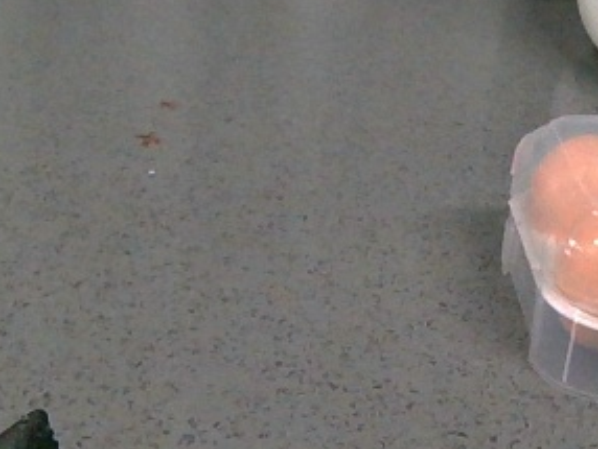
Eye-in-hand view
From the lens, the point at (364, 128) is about 46.1 cm away.
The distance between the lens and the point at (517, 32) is 64.2 cm.
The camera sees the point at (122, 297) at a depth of 31.2 cm.
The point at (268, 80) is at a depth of 52.4 cm.
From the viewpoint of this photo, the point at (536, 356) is 27.6 cm away.
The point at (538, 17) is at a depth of 68.7 cm.
